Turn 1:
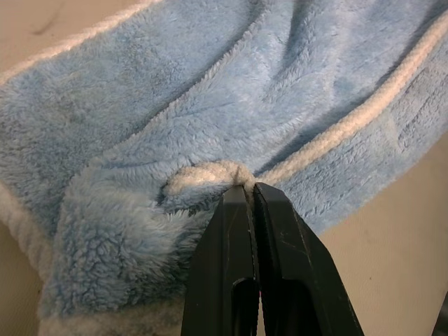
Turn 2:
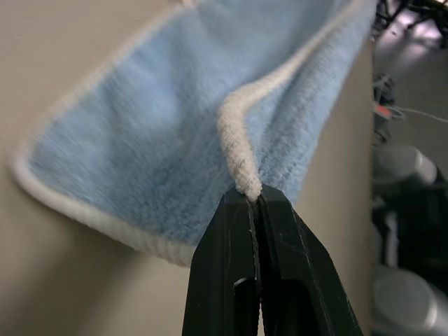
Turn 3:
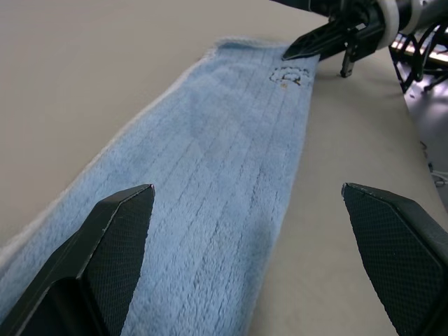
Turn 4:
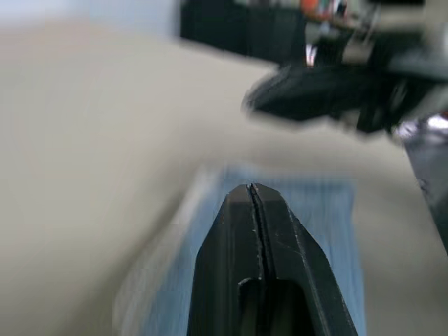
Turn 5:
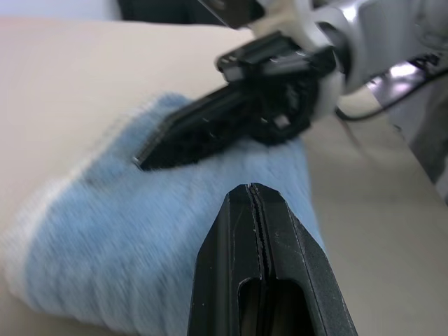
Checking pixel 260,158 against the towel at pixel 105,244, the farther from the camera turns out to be pixel 260,158.
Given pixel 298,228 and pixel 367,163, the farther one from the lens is pixel 367,163.
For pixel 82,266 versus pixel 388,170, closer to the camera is pixel 82,266.
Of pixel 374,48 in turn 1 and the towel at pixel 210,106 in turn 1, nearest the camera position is the towel at pixel 210,106 in turn 1.
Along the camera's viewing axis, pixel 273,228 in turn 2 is 7.0cm out.
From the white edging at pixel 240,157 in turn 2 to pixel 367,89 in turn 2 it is 27.5cm.
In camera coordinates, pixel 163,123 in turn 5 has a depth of 13.8cm.
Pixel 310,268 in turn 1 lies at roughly 6.1cm from the camera.
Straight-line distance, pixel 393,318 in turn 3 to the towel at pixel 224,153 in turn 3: 11.6cm.
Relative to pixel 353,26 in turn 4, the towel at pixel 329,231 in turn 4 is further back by 5.6cm.
